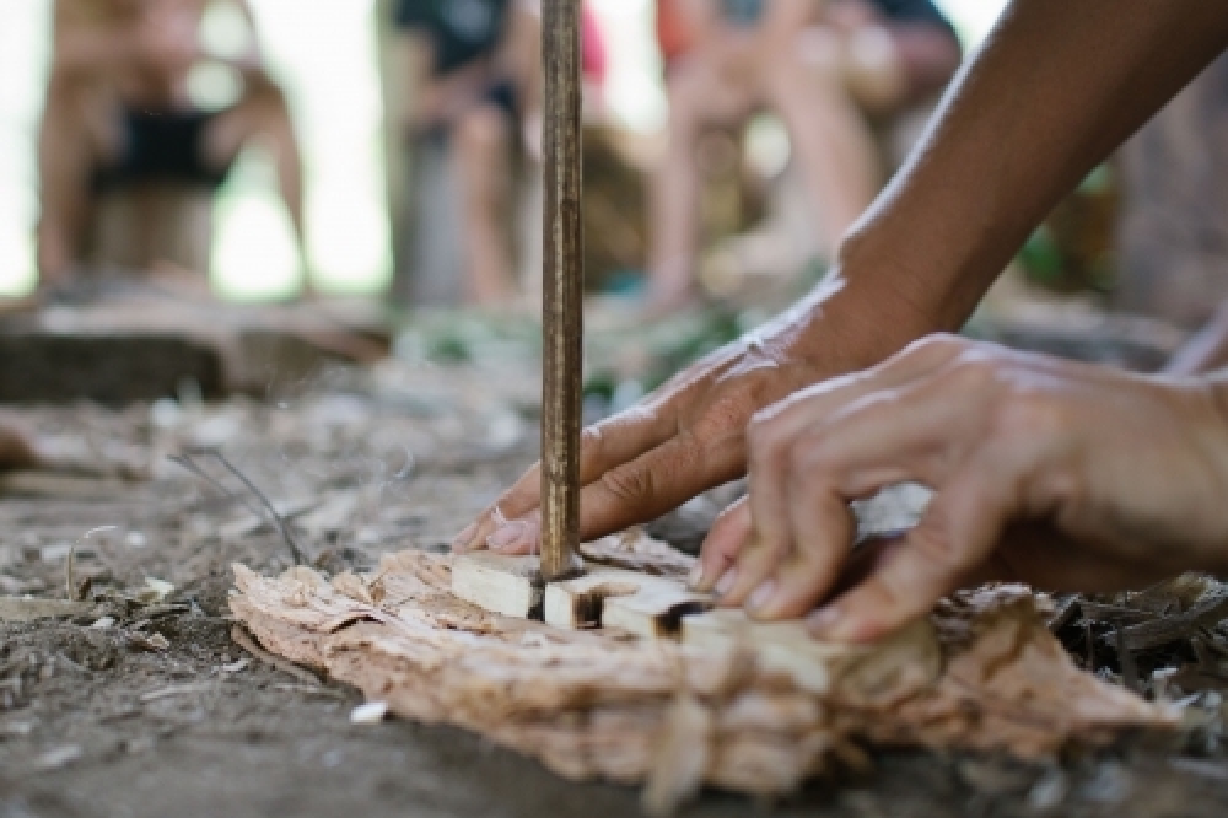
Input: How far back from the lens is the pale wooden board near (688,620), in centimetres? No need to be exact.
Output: Roughly 66 cm from the viewpoint.
